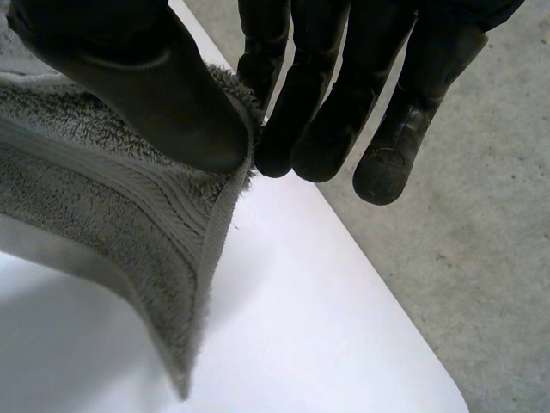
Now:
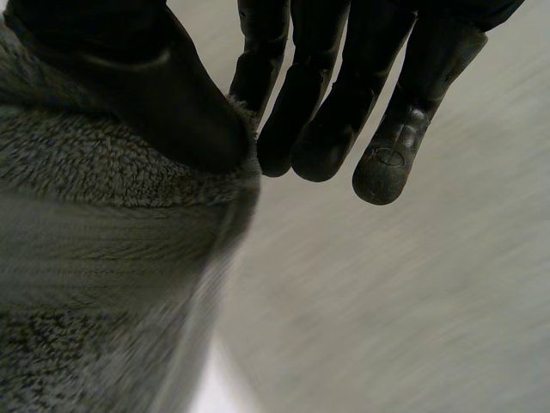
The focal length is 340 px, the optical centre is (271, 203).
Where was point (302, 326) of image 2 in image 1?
[472, 231]
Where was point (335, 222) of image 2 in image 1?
[513, 118]
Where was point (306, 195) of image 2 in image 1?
[476, 93]
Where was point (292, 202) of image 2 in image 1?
[459, 102]
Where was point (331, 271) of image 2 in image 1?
[507, 173]
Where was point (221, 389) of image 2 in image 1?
[386, 288]
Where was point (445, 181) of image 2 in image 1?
out of view
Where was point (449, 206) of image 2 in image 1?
out of view
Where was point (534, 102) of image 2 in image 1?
out of view
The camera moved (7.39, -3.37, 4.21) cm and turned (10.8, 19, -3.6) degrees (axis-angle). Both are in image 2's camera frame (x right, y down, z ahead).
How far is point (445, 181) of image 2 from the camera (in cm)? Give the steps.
Same point in image 1: out of view, so can't triangulate
Estimated depth ~ 52.8 cm
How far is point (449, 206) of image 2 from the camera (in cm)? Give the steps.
Same point in image 1: out of view, so can't triangulate
Estimated depth ~ 52.6 cm
